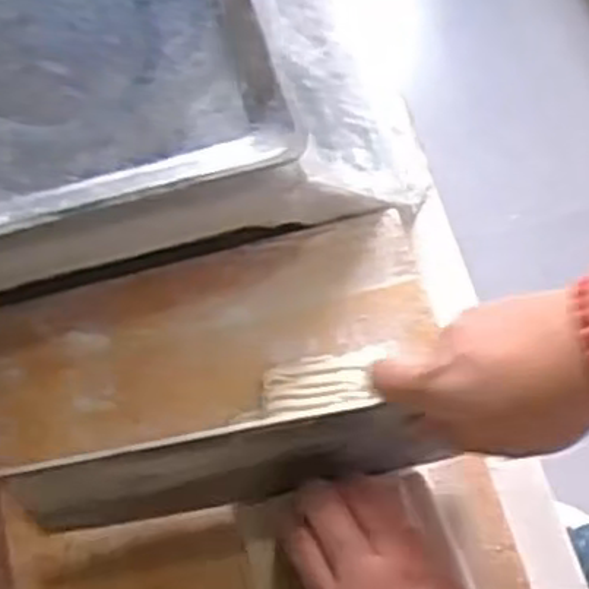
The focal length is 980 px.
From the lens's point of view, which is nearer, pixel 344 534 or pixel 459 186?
pixel 344 534

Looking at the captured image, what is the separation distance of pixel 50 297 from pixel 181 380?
0.312ft

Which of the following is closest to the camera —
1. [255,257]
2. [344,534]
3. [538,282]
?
[344,534]

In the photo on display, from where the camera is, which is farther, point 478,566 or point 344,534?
point 478,566

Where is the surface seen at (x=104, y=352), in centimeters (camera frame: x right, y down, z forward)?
(-11.0, 3.4, 58.5)

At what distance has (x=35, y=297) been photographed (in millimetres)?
593

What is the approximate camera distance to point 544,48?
1.652 metres

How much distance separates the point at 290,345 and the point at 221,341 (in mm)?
40

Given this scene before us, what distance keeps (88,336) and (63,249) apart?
2.28 inches

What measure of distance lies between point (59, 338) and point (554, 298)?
0.968 feet

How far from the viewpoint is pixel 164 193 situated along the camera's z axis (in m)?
0.532

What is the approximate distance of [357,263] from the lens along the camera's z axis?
60.3cm

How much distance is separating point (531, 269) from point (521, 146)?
9.24 inches

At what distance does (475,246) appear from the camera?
57.48 inches

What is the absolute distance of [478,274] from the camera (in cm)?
143.3

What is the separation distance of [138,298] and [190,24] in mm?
166

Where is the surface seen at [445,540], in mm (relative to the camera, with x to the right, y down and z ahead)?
(83, 134, 537)

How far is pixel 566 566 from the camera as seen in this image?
57.3 centimetres

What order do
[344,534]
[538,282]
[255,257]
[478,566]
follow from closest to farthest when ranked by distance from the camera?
[344,534] < [478,566] < [255,257] < [538,282]

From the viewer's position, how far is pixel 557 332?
428mm

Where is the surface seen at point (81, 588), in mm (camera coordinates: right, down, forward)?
(-111, 154, 529)

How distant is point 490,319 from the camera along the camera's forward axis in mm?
453

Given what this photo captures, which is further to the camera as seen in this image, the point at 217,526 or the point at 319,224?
the point at 319,224
